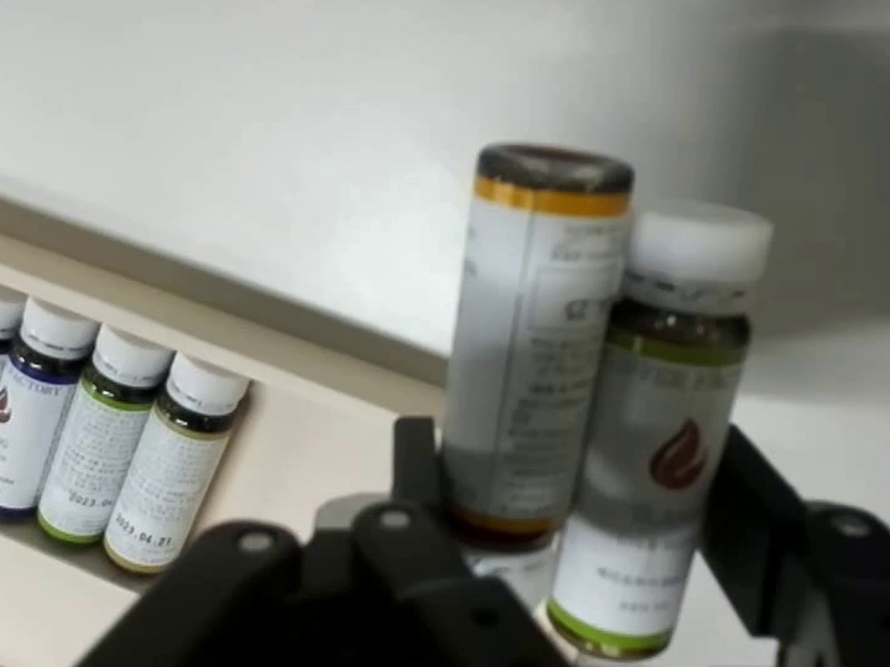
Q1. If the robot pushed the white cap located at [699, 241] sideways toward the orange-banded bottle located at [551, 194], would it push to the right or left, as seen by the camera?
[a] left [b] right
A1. a

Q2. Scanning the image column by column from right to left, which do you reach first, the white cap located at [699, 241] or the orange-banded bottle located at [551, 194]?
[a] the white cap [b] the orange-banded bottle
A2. a

